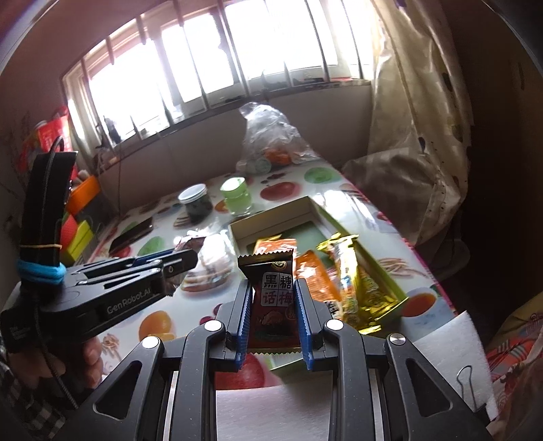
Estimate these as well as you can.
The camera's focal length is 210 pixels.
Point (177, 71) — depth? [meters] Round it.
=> 0.53 meters
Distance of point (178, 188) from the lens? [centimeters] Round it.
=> 69 centimeters
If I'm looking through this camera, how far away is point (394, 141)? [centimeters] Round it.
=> 58 centimeters
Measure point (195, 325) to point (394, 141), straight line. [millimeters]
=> 758 millimeters
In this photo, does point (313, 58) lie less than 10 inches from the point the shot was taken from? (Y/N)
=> N
